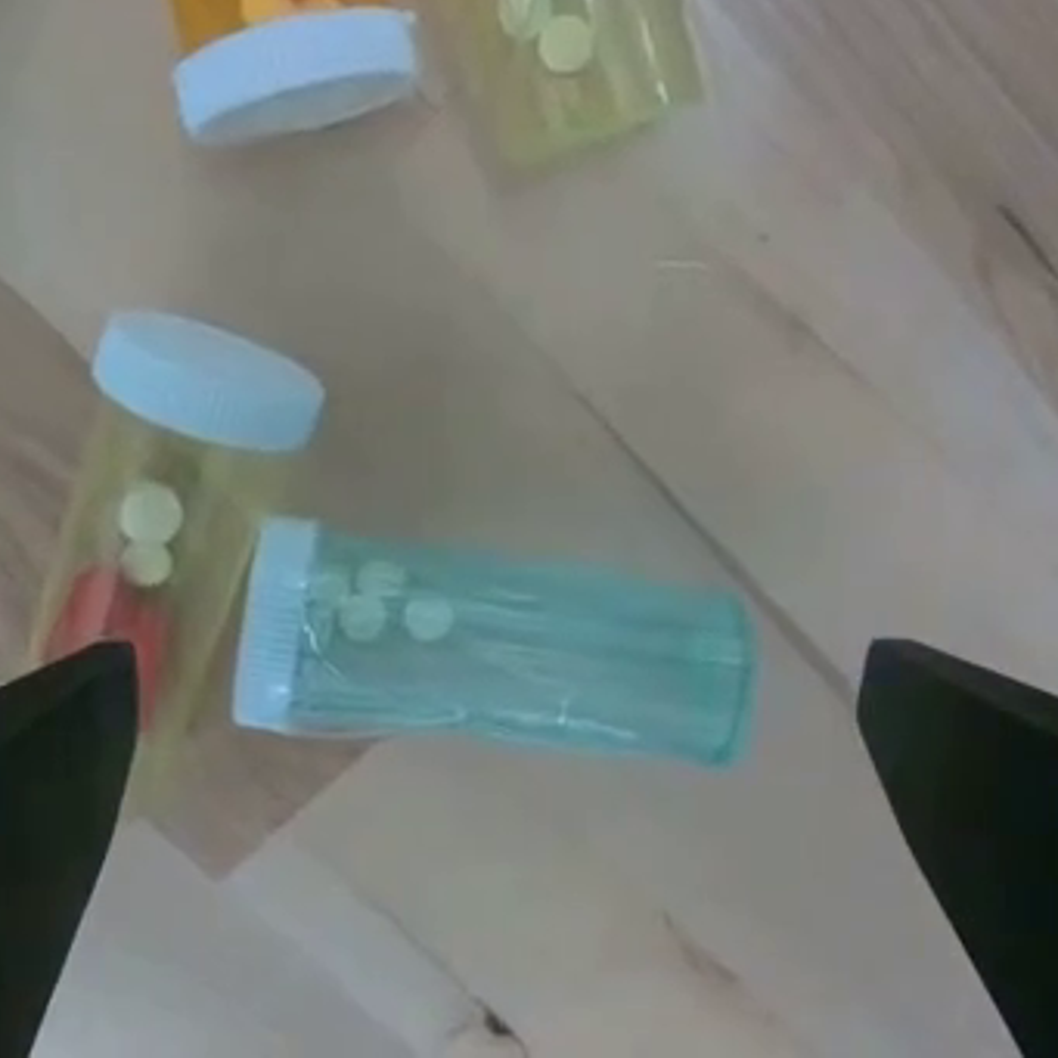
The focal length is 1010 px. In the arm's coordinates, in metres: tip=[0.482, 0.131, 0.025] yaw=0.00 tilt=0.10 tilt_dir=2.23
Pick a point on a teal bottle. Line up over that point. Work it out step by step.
Teal bottle: at (494, 653)
Where the gripper would land: (498, 607)
Error right in the image ≈ -0.001 m
Error up in the image ≈ -0.005 m
Image right, in the arm's axes = (cos(yaw), sin(yaw)) = (cos(0.00), sin(0.00)) = (1.000, 0.000)
Image up, in the arm's axes = (-sin(yaw), cos(yaw)) = (0.000, 1.000)
Move = error right × image right + error up × image up = -0.001 × (1.000, 0.000) + (-0.005) × (0.000, 1.000) = (-0.001, -0.005) m
New position = tip + move = (0.482, 0.131) + (-0.001, -0.005) = (0.481, 0.126) m
Length of the move = √((-0.001)² + (-0.005)²) = 0.005 m
Lined up to begin with (within 0.02 m)? 0.005 < 0.02, so yes
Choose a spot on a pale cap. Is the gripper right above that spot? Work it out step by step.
Pale cap: at (209, 383)
Where the gripper would land: (498, 607)
Error right in the image ≈ -0.033 m
Error up in the image ≈ 0.030 m
Image right, in the arm's axes = (cos(yaw), sin(yaw)) = (cos(0.00), sin(0.00)) = (1.000, 0.000)
Image up, in the arm's axes = (-sin(yaw), cos(yaw)) = (0.000, 1.000)
Move = error right × image right + error up × image up = -0.033 × (1.000, 0.000) + 0.030 × (0.000, 1.000) = (-0.033, 0.030) m
New position = tip + move = (0.482, 0.131) + (-0.033, 0.030) = (0.449, 0.161) m
Length of the move = √((-0.033)² + 0.030²) = 0.045 m
Lined up (within 0.02 m)? 0.045 ≥ 0.02, so no
